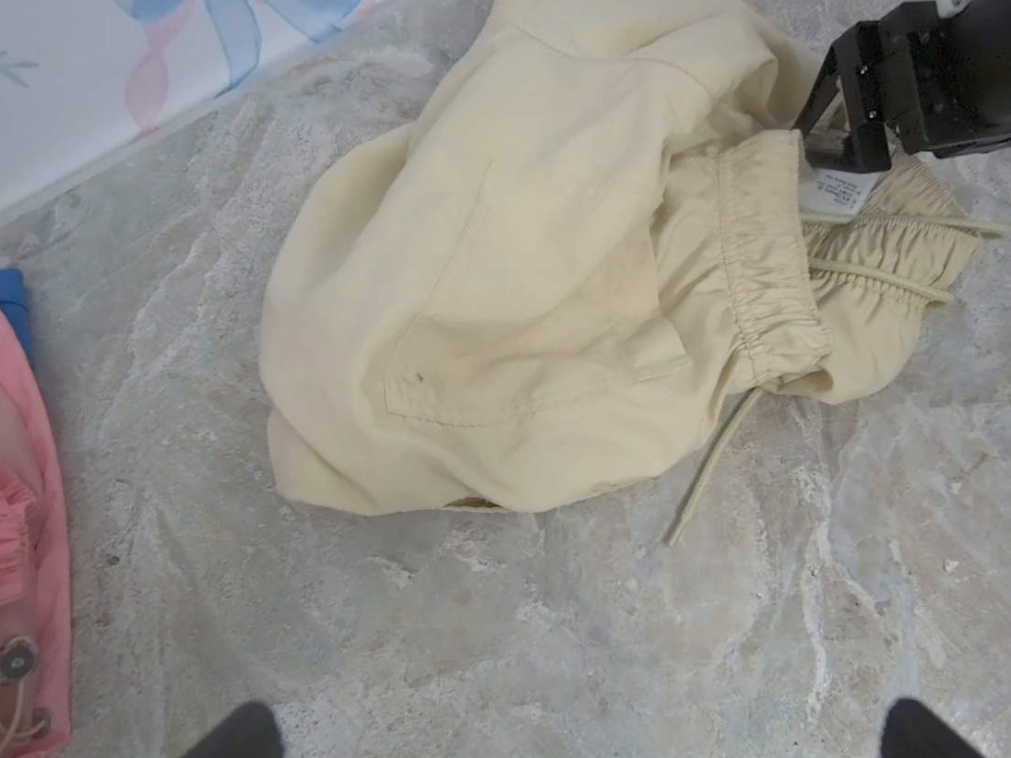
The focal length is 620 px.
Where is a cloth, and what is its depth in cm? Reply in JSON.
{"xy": [542, 281], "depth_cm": 30.2}
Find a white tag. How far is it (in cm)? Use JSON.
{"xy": [831, 193], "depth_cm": 38.4}
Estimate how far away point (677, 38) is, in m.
0.358
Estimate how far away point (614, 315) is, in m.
0.329
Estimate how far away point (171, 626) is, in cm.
29.9
